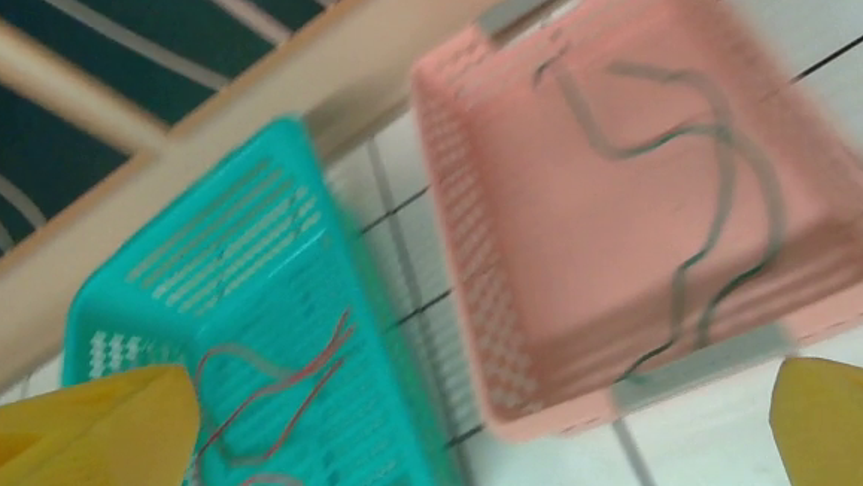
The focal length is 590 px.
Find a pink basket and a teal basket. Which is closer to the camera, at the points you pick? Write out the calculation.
Pink basket: at (570, 237), depth ≈ 40.5 cm
Teal basket: at (252, 263), depth ≈ 53.2 cm
Compare the depths: 40.5 < 53.2
Closer to the camera: pink basket
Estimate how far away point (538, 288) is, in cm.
39.7
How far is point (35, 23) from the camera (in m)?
0.445
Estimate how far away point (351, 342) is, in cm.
45.4
